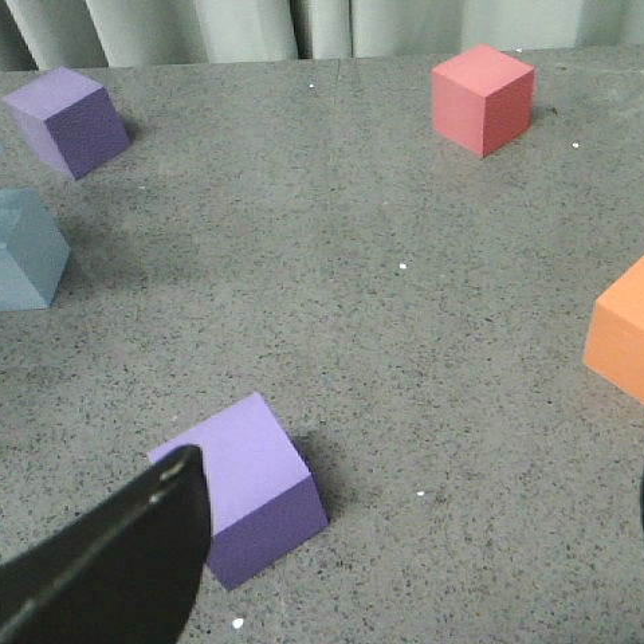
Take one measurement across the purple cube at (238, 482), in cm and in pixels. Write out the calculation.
True span ≈ 8.0 cm
Edge pixels: (204, 421), (279, 555)
Apparent span = √((279 - 204)² + (555 - 421)²) = 154 px
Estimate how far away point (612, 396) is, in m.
0.41
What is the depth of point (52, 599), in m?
0.07
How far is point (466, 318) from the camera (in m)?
0.46
